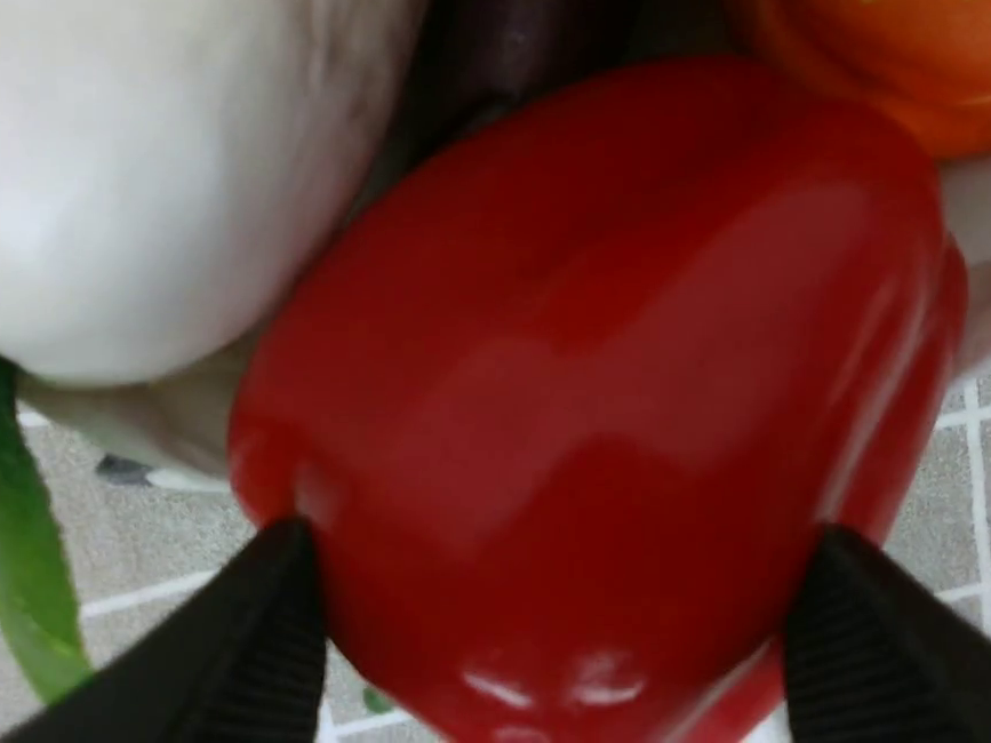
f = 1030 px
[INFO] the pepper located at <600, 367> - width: 6.2 centimetres
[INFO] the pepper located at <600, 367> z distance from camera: 10.0 centimetres
